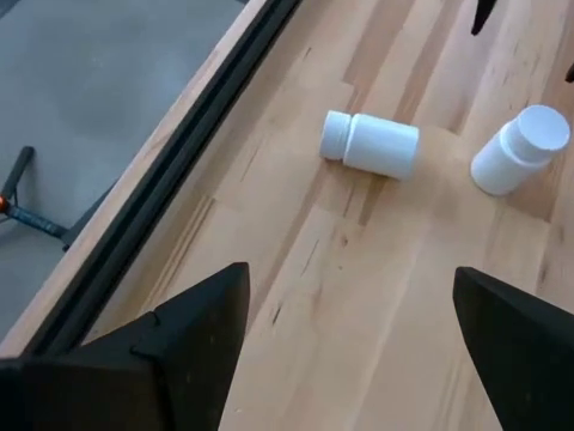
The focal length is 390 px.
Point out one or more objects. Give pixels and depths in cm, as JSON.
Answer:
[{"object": "standing pill bottle", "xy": [516, 149], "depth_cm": 24.7}]

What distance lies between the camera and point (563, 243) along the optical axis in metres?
0.283

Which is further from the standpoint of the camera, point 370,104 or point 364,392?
point 370,104

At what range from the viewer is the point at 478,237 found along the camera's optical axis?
28.6 centimetres

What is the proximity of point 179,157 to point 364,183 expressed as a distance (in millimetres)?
140

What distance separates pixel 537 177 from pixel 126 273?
0.329 metres

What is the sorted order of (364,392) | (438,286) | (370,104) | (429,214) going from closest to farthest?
(364,392) → (438,286) → (429,214) → (370,104)

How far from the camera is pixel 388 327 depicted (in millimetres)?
263

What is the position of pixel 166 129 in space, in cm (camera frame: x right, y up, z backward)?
(-9.5, 6.8, -32.0)

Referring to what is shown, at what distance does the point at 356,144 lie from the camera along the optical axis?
10.83 inches

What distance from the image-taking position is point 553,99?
0.331 metres

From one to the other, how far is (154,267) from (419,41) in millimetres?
304

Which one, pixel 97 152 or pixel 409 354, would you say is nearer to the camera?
pixel 409 354

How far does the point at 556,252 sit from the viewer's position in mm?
281

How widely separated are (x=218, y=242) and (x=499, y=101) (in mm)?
273

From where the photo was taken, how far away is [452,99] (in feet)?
1.087

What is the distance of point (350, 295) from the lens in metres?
0.272

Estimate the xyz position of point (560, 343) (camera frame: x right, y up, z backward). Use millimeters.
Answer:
(49, -23, -64)
